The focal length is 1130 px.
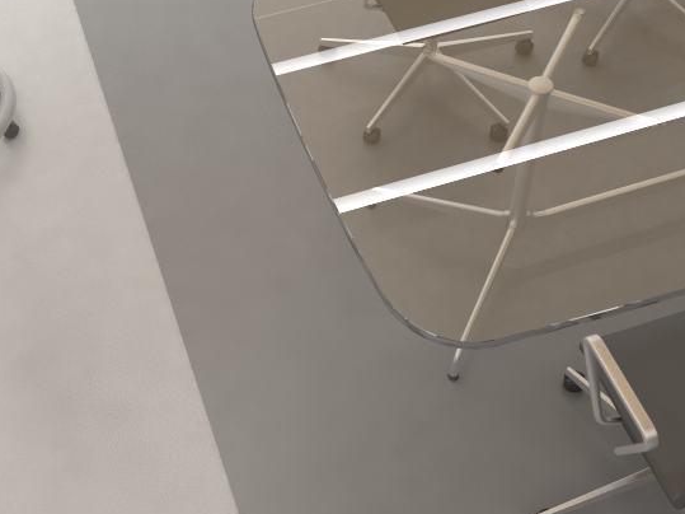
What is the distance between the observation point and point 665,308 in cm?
325

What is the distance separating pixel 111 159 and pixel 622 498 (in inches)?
74.1

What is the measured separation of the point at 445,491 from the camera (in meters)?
2.91

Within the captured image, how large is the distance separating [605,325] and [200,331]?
1154 mm

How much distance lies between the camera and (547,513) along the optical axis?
110 inches

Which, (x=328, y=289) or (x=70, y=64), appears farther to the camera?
(x=70, y=64)

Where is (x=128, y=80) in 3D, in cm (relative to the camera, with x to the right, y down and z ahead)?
(-73, -60, 384)

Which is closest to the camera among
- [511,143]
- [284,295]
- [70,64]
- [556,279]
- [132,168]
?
[556,279]

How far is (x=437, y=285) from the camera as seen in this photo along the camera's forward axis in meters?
2.42

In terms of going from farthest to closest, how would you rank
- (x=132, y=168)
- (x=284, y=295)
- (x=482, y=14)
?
(x=132, y=168)
(x=284, y=295)
(x=482, y=14)

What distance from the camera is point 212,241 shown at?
11.2 feet

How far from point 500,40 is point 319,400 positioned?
3.51 ft

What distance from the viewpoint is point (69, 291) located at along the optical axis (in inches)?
130

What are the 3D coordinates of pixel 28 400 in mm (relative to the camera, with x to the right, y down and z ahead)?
(-863, 393, 3087)

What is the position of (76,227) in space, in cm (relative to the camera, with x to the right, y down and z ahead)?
(-82, -9, 346)

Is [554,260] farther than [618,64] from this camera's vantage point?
No

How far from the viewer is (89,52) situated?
394 centimetres

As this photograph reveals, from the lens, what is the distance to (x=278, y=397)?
3.08 metres

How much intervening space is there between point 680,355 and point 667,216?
1.15 ft

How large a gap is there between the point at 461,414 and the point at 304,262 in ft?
2.21

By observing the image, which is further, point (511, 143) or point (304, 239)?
point (304, 239)

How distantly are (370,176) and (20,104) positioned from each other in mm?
1677

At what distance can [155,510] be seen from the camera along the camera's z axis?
2885 mm
